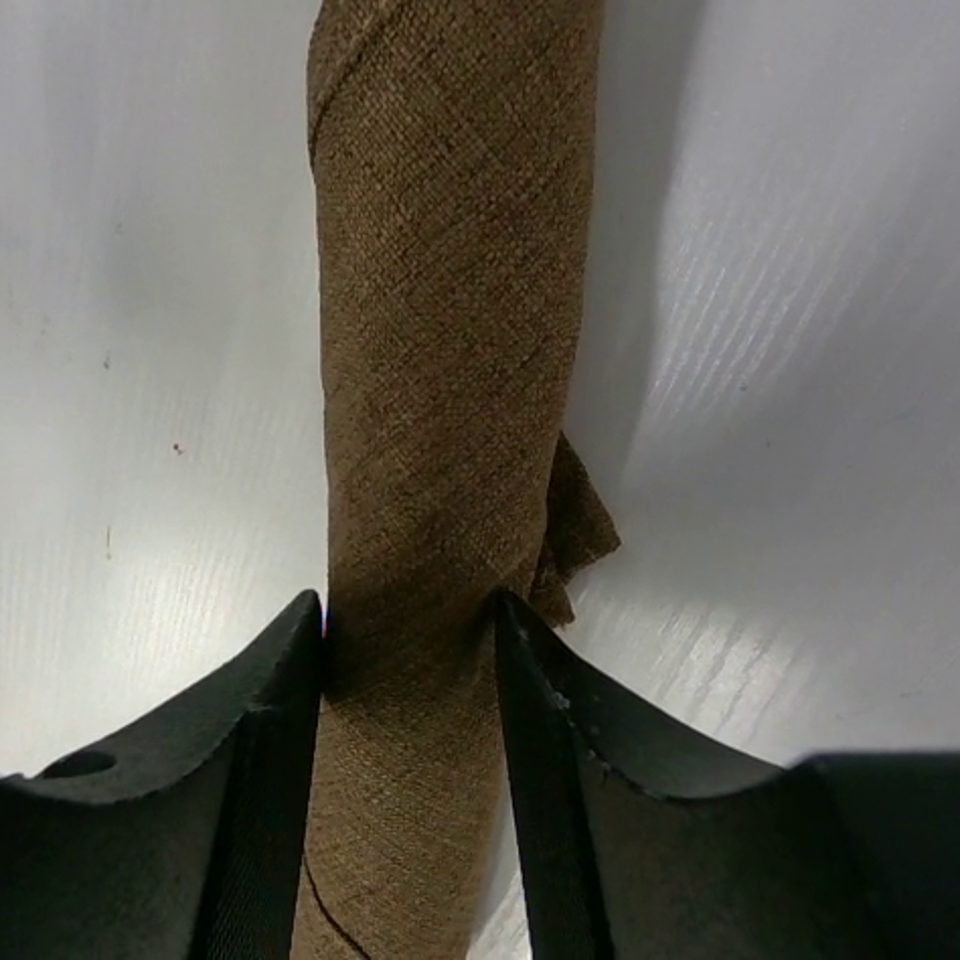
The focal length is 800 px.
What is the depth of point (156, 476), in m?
0.211
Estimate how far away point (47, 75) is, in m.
0.182
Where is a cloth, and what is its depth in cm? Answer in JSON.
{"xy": [450, 94], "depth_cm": 11.0}
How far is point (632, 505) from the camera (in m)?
0.149
